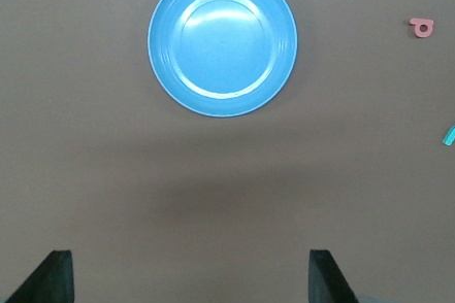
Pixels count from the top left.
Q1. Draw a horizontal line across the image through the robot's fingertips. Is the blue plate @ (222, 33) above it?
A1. Yes.

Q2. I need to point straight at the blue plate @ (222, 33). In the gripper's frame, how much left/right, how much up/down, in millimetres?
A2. Right: 16 millimetres / up: 129 millimetres.

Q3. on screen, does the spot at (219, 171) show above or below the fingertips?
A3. Above.

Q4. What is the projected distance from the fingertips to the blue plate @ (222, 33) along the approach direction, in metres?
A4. 0.393 metres.

